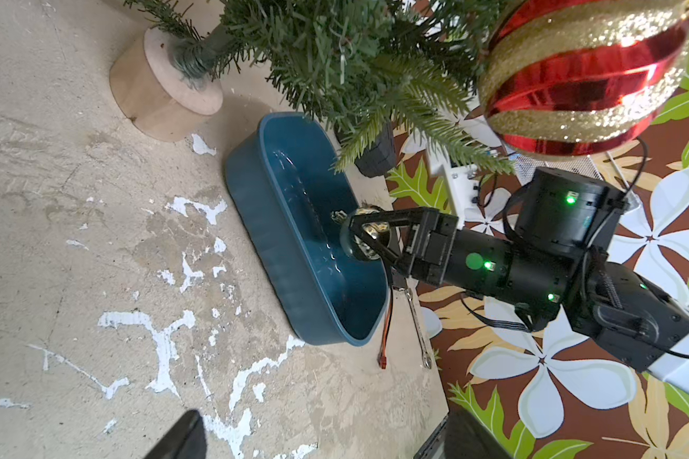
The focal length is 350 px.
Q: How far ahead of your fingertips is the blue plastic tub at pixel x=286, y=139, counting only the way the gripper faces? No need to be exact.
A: 38 cm
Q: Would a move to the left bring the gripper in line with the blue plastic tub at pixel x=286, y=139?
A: yes
